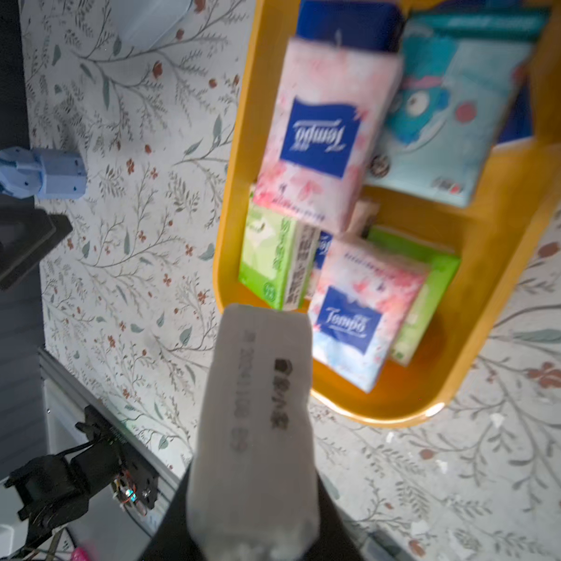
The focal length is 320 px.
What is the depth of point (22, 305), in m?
0.62
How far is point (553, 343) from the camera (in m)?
0.18
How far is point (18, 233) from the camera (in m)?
0.20
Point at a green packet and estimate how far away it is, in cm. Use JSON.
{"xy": [279, 240], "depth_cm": 20.1}
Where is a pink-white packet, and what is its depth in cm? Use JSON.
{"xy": [338, 86], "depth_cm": 14.1}
